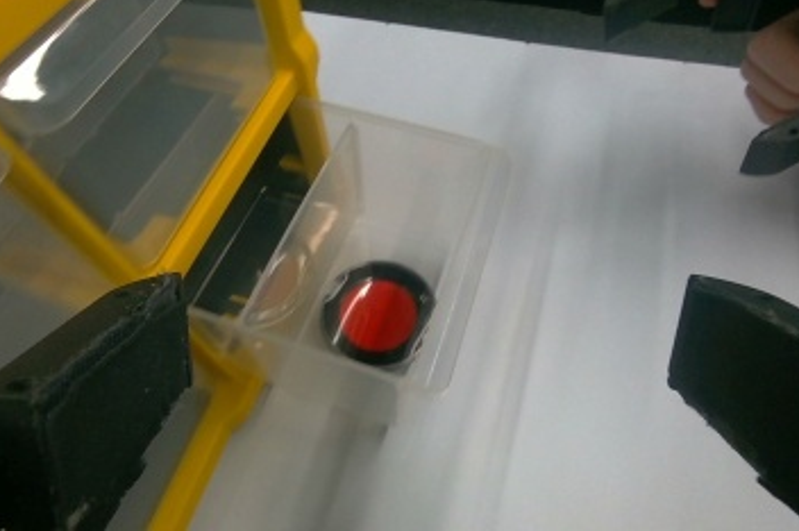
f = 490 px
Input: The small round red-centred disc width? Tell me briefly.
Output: The small round red-centred disc measures 0.041 metres across.
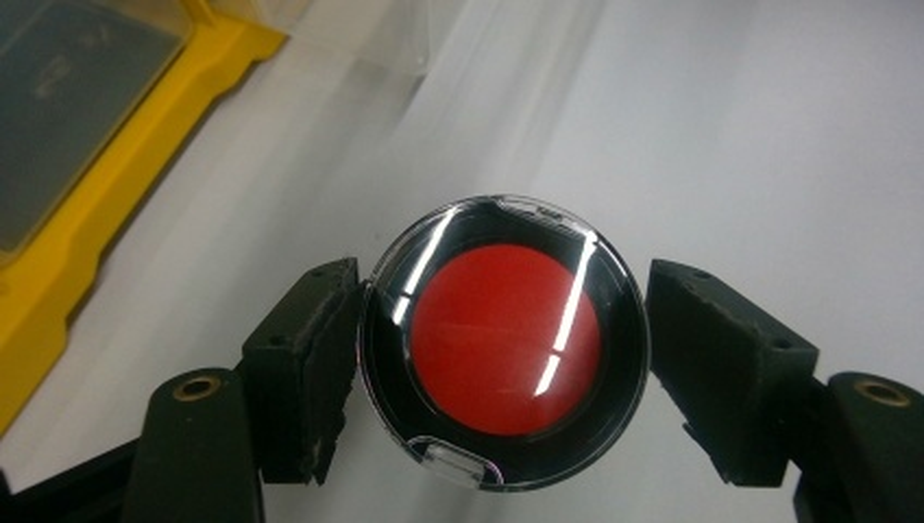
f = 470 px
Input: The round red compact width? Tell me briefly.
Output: The round red compact measures 0.053 metres across.
